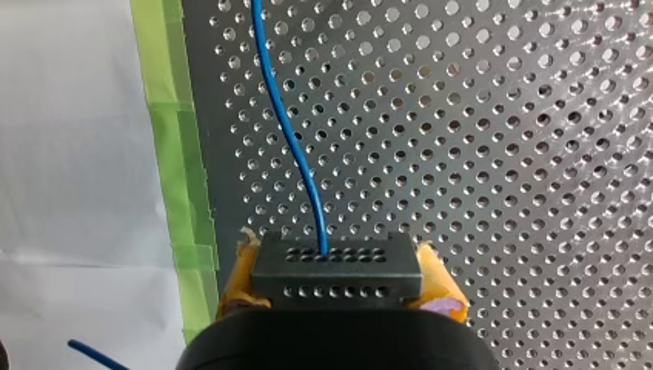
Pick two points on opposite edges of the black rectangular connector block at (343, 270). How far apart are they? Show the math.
Real size ≈ 3.9 cm
Edges: (253, 270), (419, 270)
Size in pixels = 419 - 253 = 166 px
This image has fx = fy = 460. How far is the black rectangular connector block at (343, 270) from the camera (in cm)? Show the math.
Depth = focal length * real size / size in pixels = 460 * 3.9 / 166 = 10.8 cm
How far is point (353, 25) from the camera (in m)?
0.33
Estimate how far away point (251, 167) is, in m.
0.38
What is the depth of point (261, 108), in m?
0.36
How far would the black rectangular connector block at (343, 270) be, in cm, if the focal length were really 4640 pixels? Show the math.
Depth = focal length * real size / size in pixels = 4640 * 3.9 / 166 = 109.0 cm
